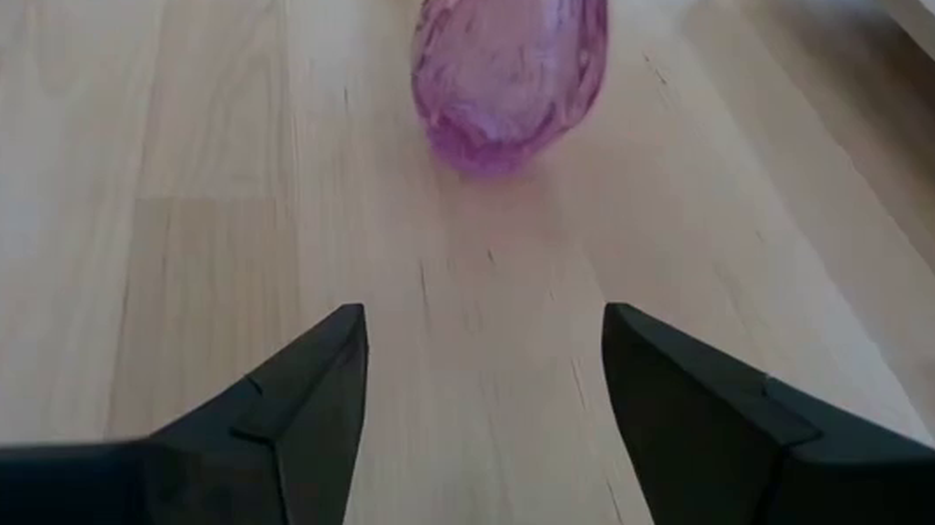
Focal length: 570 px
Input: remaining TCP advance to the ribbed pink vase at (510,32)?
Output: Something like 7.7 centimetres.
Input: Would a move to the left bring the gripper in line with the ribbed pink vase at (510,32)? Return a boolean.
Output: false
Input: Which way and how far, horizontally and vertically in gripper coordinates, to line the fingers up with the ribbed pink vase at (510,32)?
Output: You'd move 1.2 centimetres to the right and 5.3 centimetres up.
